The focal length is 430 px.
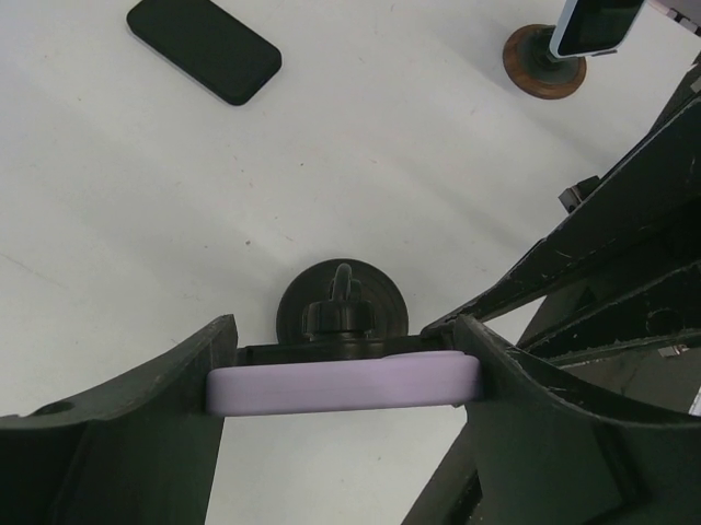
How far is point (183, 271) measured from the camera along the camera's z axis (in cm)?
37.7

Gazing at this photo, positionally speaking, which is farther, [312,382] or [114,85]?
[114,85]

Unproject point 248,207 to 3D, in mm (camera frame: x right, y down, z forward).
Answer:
(-99, -55, 398)

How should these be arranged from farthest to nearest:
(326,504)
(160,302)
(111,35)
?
(111,35), (160,302), (326,504)

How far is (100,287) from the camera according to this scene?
36.7cm

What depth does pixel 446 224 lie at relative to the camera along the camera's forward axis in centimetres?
41.3

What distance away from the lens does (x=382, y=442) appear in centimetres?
36.0

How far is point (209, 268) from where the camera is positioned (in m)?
0.381

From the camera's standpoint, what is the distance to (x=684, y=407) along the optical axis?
38.3 centimetres

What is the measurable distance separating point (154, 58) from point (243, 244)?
21.7 centimetres

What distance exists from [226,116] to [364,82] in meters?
0.145

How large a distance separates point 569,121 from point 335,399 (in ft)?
1.511

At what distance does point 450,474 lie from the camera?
356mm

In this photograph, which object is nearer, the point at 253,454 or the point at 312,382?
the point at 312,382

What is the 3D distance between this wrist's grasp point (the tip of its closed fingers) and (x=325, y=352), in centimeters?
2.2

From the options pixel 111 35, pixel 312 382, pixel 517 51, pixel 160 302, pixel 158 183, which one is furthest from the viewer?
pixel 517 51

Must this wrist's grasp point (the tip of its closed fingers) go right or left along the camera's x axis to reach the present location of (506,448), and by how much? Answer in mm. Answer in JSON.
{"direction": "right", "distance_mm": 36}

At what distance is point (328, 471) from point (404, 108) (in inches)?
13.81

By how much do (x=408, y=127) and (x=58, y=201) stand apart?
0.336 meters

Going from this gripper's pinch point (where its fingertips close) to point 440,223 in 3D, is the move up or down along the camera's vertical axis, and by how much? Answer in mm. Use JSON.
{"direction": "up", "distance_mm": 59}

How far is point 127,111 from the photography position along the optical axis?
0.409 metres

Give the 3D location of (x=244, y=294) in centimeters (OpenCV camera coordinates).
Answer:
(-9.7, 2.5, 37.8)

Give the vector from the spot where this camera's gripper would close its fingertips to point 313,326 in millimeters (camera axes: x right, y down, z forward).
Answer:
(-15, 7, 24)

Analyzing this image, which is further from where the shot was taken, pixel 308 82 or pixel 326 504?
pixel 308 82

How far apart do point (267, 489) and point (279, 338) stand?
120 mm

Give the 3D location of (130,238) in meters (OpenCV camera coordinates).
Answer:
(-0.200, -0.024, 0.380)

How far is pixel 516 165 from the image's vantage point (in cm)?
43.7
